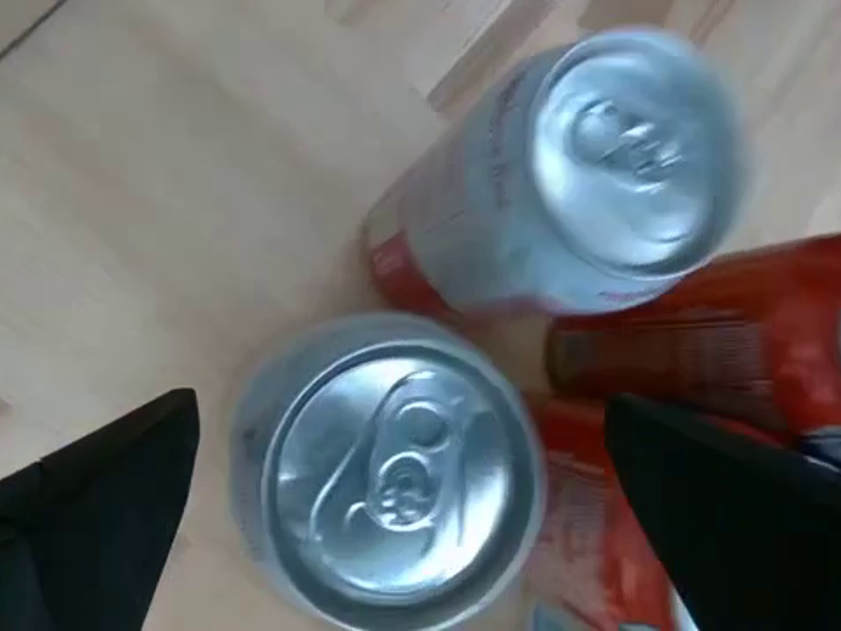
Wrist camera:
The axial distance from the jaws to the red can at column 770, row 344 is 3.7 cm.
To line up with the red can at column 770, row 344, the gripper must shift right.
